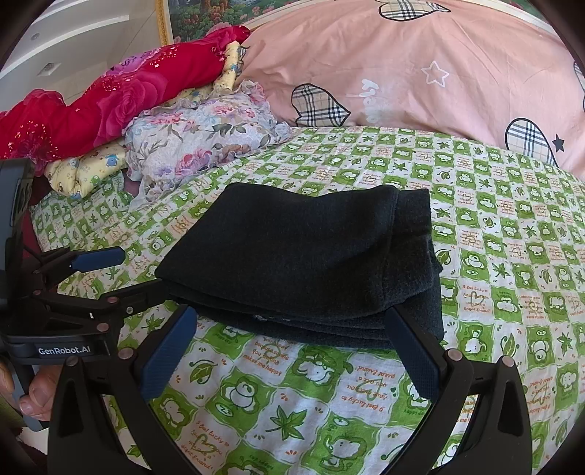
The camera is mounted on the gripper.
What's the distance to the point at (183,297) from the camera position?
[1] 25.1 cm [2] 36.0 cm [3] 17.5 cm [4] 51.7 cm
[3] 17.5 cm
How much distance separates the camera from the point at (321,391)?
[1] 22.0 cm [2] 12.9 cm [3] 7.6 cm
[2] 12.9 cm
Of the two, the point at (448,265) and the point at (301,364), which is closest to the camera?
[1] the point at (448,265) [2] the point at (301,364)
[2] the point at (301,364)
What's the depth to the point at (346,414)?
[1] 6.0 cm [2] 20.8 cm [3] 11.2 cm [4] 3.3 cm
[3] 11.2 cm
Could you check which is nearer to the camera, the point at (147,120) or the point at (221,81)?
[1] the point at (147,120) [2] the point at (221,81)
[1] the point at (147,120)
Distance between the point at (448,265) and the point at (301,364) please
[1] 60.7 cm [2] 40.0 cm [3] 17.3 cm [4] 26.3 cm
[3] 17.3 cm
